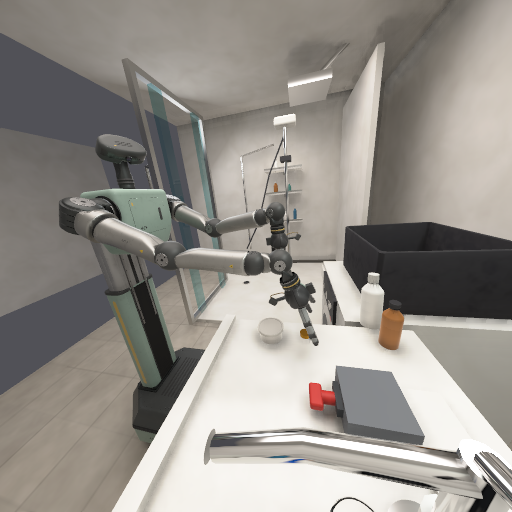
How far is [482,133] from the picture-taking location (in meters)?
1.169

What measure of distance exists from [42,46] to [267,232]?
9.980 feet

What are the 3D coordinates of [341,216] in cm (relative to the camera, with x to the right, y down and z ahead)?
(131.6, -60.8, 279.1)

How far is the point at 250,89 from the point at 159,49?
3.630ft

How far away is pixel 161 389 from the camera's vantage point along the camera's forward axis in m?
1.114

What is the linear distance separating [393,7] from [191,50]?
165.7 cm

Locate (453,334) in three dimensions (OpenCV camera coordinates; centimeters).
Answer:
(66.8, 26.5, 61.3)

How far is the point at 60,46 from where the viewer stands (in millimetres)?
1456

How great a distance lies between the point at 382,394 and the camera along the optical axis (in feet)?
1.231

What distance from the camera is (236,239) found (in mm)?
3652

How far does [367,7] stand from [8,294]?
536.5cm

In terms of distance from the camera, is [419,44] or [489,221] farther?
[419,44]

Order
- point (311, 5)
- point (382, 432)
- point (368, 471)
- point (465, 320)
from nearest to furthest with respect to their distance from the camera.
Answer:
point (368, 471) → point (382, 432) → point (465, 320) → point (311, 5)

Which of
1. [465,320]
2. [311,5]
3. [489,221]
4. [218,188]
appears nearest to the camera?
[465,320]

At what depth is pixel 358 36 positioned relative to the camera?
164.7cm

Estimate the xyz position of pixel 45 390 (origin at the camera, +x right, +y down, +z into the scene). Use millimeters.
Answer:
(-1697, 1084, 1462)

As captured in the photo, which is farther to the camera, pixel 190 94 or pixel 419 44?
pixel 190 94

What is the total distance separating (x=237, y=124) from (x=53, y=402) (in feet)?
12.576

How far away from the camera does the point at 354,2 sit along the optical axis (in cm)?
133.7

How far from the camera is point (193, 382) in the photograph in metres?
0.481

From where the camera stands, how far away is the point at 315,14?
1.399 meters

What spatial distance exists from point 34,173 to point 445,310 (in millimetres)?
5202

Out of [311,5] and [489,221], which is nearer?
[489,221]
